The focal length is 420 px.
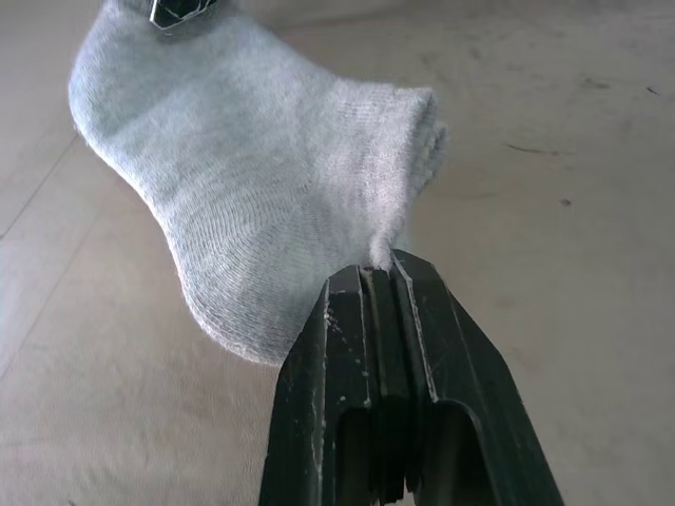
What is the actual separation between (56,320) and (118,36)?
0.359 feet

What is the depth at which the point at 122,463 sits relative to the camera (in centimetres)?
9.8

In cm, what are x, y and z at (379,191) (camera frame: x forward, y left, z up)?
(11.1, -1.1, 1.6)

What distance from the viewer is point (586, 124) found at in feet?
0.41

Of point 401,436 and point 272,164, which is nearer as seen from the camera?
point 401,436

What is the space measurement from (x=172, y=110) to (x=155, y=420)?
4.26 inches

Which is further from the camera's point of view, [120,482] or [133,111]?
[133,111]

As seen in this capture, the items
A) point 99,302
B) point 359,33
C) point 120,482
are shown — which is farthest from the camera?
point 359,33

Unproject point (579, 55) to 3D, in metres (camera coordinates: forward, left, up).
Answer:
(0.143, -0.084, 0.067)

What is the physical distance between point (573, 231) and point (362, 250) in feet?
0.18

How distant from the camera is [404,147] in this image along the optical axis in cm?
11.3

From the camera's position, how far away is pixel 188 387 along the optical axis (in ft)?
0.33

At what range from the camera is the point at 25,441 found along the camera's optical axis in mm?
107

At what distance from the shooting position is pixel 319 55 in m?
0.18

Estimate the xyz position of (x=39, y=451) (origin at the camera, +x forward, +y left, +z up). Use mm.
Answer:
(105, 75, -51)

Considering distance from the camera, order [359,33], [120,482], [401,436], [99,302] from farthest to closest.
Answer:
[359,33], [99,302], [120,482], [401,436]

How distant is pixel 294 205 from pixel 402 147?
3.3 centimetres

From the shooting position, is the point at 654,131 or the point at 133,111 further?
the point at 133,111

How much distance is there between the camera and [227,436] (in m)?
0.10

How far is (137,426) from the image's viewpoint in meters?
0.10

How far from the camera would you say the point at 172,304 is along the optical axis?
0.11 meters

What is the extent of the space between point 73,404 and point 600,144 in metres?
0.16

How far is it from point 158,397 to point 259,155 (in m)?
0.07
